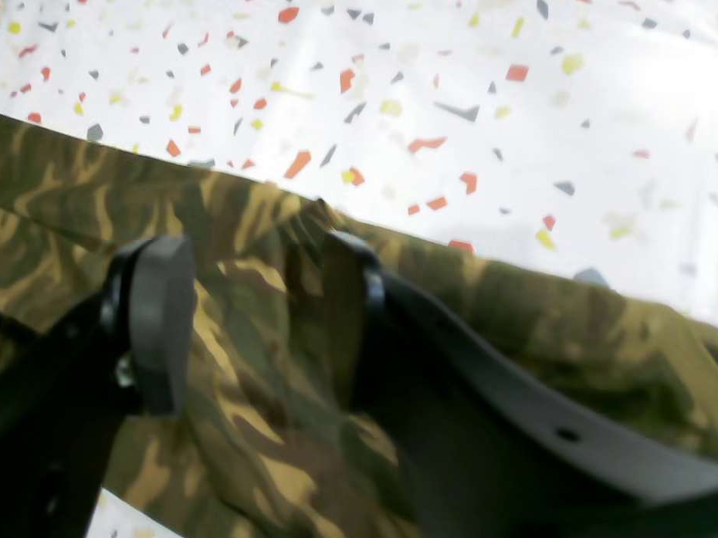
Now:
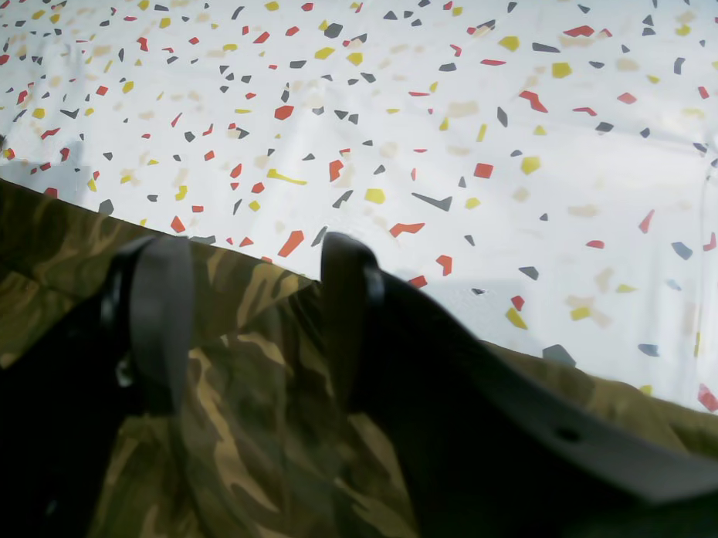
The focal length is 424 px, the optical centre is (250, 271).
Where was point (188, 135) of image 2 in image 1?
[182, 47]
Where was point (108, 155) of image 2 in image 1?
[94, 74]
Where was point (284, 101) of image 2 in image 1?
[288, 2]
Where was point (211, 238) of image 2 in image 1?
[210, 162]
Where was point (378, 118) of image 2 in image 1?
[397, 16]
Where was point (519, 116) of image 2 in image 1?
[561, 7]
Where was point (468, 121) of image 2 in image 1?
[502, 14]
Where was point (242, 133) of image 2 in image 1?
[242, 42]
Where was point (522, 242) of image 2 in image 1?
[557, 154]
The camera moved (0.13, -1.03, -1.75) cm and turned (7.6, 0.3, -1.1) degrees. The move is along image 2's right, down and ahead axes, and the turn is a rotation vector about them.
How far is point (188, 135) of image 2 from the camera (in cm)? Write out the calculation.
Match in image 1: (182, 47)
Lens distortion: small
Corrected for the turn = (182, 47) rotated by (-7.6, -0.3, 1.1) degrees = (187, 113)
Shift in y = 113 − 135 = -22 px
Pixels from centre = 113 − 271 = -158 px
Depth = (focal length × move down − pixels from centre × move ahead) / shift = (424 × (-1.03) − (-158) × (-1.75)) / (-22) = (-436.72 − 276.5) / (-22) = -713.22 / (-22) = 32.4 cm
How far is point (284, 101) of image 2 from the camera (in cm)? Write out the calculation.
Match in image 1: (288, 2)
Lens distortion: small
Corrected for the turn = (288, 2) rotated by (-7.6, -0.3, 1.1) degrees = (287, 76)
Shift in y = 76 − 101 = -25 px
Pixels from centre = 76 − 271 = -195 px
Depth = (focal length × move down − pixels from centre × move ahead) / shift = (424 × (-1.03) − (-195) × (-1.75)) / (-25) = (-436.72 − 341.25) / (-25) = -777.97 / (-25) = 31.1 cm
